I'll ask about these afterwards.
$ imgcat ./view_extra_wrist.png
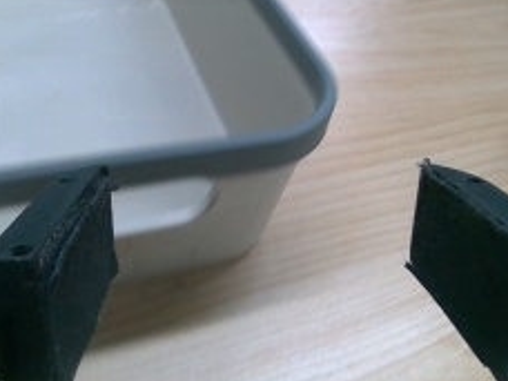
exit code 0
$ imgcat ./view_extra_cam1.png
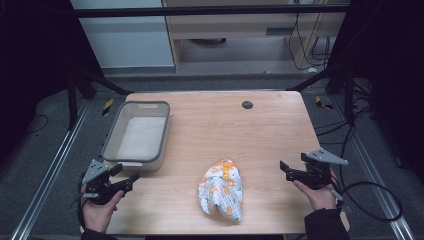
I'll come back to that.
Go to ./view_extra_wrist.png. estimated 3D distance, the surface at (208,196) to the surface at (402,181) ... 15.1cm
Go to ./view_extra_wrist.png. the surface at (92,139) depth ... 26.1cm
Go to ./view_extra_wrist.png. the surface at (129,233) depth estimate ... 17.7cm
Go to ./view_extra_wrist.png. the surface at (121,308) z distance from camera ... 20.5cm
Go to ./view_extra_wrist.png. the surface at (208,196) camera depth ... 17.8cm
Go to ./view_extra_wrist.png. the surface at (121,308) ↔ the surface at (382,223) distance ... 14.2cm
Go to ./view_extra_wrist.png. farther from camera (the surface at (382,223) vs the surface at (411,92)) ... the surface at (411,92)
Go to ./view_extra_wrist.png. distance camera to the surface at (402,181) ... 28.9cm
